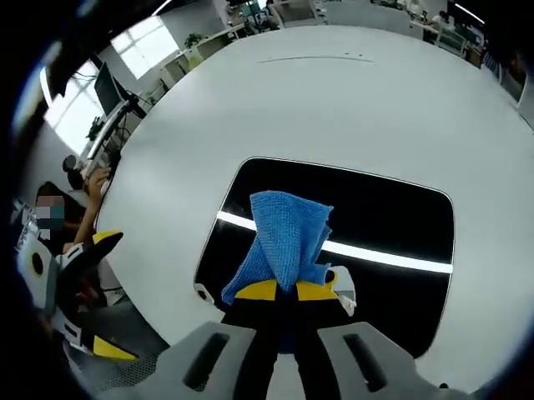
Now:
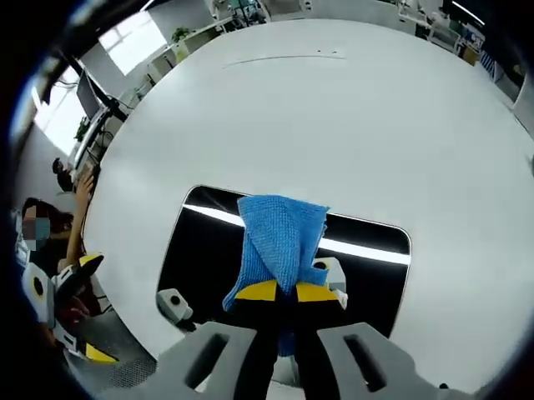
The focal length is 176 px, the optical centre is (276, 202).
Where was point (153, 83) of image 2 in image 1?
[165, 88]
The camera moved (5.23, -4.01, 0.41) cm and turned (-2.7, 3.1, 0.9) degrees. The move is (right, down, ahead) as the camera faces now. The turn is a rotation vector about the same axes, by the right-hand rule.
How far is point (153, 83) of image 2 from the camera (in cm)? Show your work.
Same point in image 1: (165, 88)
Lens distortion: too large to triangulate
Estimated depth ≈ 267.3 cm
